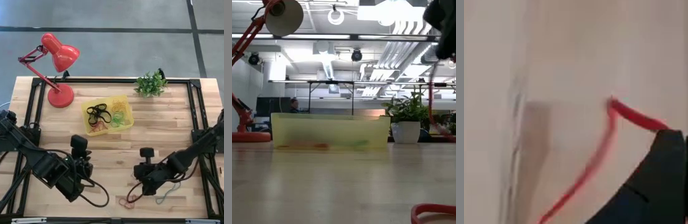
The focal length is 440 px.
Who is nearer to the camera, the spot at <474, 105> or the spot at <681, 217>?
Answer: The spot at <681, 217>.
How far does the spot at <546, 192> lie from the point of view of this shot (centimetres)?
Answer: Somewhere near 21 centimetres.
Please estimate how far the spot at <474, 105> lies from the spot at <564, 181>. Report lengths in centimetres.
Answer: ~6 centimetres
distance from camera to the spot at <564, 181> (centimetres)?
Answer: Somewhere near 21 centimetres.
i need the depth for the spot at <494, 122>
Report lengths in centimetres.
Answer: 22 centimetres.
